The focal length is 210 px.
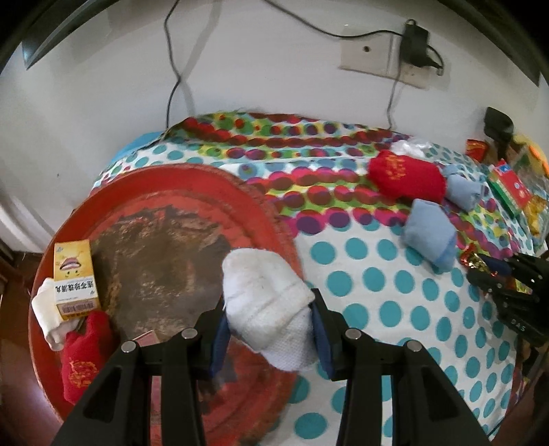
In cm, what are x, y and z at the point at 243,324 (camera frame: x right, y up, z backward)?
(-1.2, -3.9, -8.8)

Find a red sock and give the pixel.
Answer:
(84, 360)

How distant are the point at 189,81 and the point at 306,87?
19.2cm

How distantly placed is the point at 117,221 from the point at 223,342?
241 millimetres

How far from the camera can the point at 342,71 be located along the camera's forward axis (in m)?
0.242

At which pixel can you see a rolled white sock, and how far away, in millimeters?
[264, 294], 94 millimeters

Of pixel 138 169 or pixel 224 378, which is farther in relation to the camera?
pixel 138 169

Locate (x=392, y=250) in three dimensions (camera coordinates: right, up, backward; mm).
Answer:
(125, -14, -190)

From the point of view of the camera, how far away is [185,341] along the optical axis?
0.069 m

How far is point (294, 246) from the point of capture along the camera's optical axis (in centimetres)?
15.4

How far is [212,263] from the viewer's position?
189 millimetres

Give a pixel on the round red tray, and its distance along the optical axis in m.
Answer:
(192, 205), 0.231 m

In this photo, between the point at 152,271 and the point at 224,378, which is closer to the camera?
the point at 224,378

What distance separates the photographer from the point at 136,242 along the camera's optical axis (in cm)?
20.6

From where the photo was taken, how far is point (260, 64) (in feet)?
0.790

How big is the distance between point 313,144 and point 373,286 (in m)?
0.224

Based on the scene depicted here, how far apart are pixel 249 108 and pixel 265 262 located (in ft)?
1.007

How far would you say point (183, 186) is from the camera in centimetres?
24.0

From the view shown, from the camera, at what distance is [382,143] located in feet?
1.000

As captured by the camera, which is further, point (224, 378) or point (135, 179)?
point (135, 179)

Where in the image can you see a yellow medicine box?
(73, 274)
